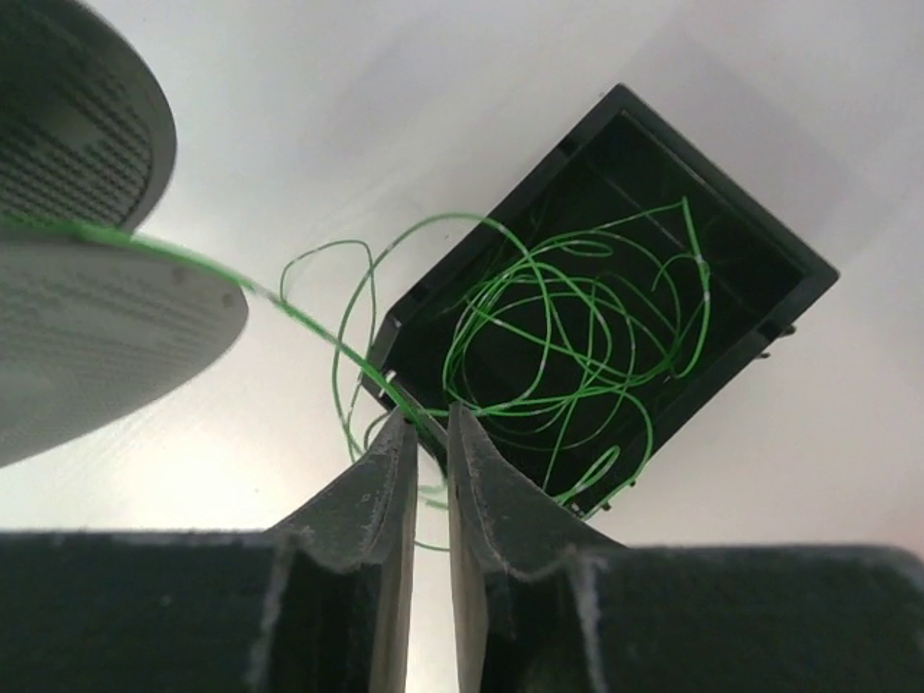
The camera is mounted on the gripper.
**If this photo were rotated a quarter turn clockwise, which part would the small black box seen at (767, 253) end up in, bottom or top?**
bottom

**Hooking the small black box seen at (767, 253) and towing it leftward across the picture would take it which way, toward the centre or away from the centre?**
toward the centre

**A person stands in front of the camera, facing it. Which of their hands, right or left, is farther from the grey spool seen at (10, 325)?**
left

